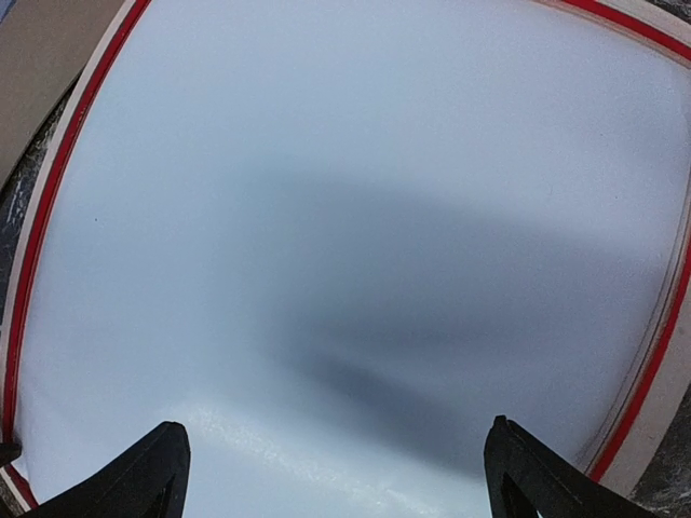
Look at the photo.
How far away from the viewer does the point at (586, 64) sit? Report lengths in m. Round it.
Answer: about 0.11 m
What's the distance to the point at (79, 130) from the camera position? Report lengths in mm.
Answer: about 187 mm
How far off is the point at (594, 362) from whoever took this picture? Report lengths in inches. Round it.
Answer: about 4 in
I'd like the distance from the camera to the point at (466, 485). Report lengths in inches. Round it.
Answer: about 4 in
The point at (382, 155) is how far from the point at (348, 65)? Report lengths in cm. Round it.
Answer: about 5 cm
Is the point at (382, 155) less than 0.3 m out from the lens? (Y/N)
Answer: Y
